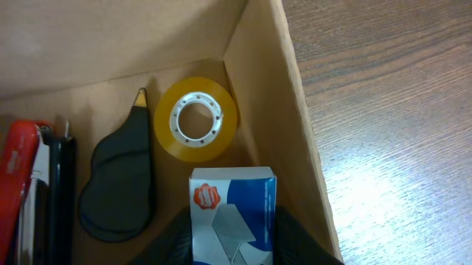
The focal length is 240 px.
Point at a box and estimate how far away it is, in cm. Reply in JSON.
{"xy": [231, 191], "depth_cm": 7.9}
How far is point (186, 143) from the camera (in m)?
0.160
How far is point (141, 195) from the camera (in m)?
0.157
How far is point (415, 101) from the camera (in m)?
0.213
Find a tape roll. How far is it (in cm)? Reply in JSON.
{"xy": [197, 89], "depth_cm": 16.1}
